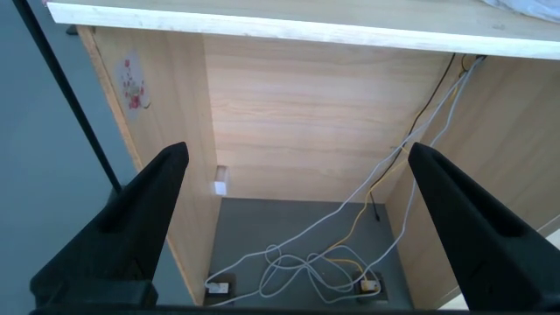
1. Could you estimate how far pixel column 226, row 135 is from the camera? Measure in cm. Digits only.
105.2
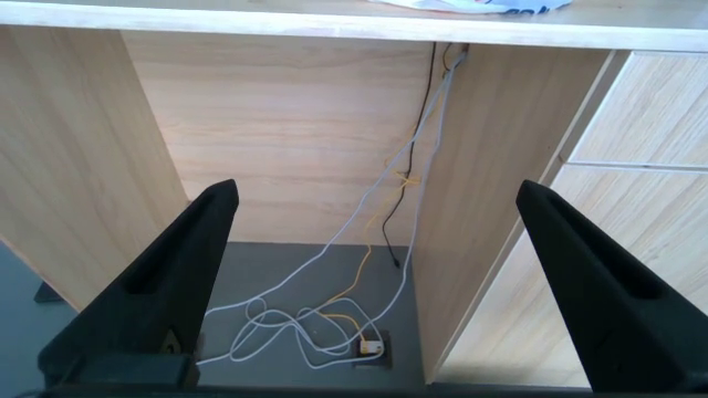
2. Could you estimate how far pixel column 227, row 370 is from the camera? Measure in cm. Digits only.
108.4
